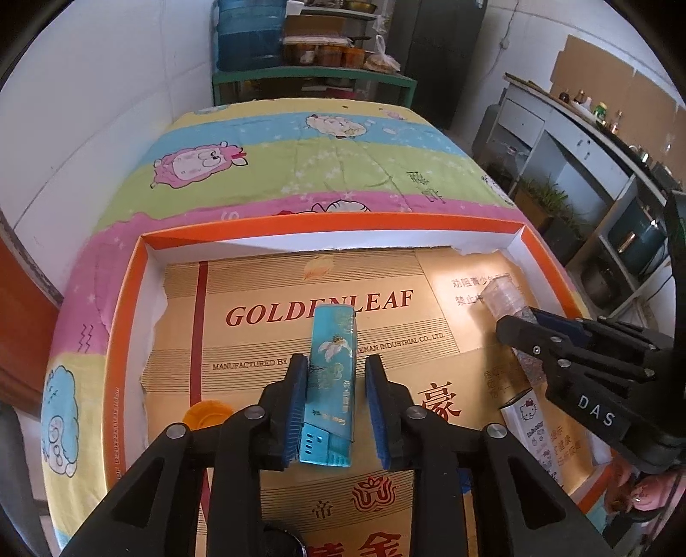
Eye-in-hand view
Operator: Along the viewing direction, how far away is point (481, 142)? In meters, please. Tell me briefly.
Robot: Estimated at 1.33 m.
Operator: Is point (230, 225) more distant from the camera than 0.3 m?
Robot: Nope
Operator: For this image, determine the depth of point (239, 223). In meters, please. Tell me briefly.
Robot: It's roughly 0.14 m from the lens.
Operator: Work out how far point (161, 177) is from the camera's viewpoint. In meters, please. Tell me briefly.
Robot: The camera is 0.22 m from point (161, 177).
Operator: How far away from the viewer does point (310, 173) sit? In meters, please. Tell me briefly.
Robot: Estimated at 0.24 m.
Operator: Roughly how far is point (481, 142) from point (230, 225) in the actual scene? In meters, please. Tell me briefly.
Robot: Around 1.81 m.
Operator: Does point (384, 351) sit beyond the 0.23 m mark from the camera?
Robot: Nope
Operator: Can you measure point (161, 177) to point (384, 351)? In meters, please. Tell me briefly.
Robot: Straight line: 0.28 m.
